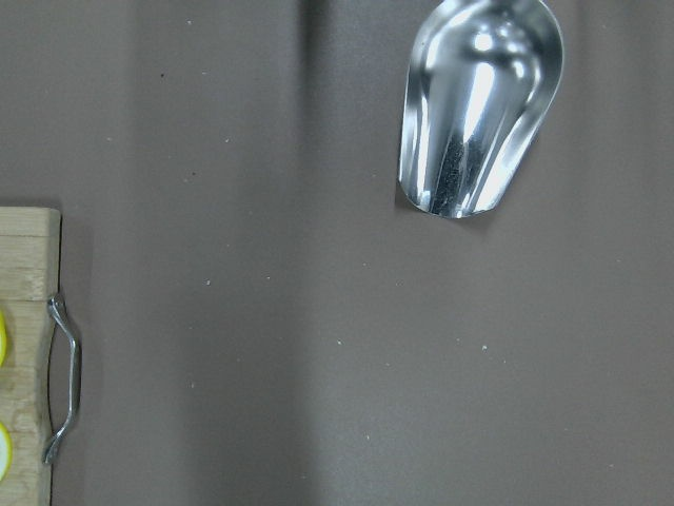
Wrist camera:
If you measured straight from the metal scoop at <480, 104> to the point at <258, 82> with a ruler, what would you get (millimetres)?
158mm
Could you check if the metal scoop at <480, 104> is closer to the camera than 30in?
yes
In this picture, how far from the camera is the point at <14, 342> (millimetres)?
334mm
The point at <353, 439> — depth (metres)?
0.346m
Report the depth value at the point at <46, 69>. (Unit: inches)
14.1in
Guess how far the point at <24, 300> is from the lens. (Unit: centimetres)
33.6cm
